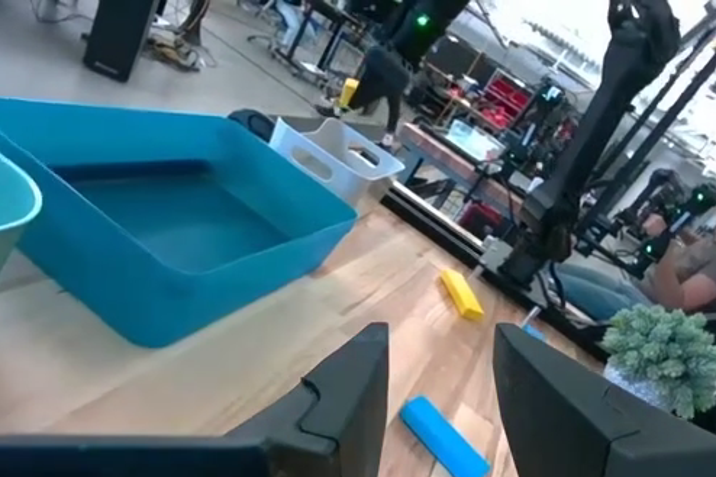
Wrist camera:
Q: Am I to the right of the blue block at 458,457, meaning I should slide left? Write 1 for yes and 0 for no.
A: 0
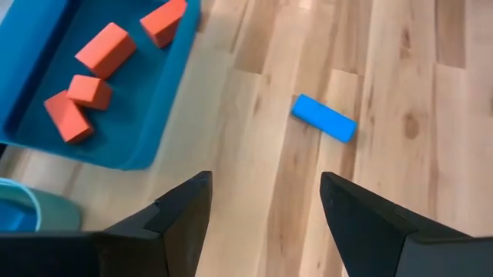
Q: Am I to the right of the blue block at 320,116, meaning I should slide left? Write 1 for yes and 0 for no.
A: 0
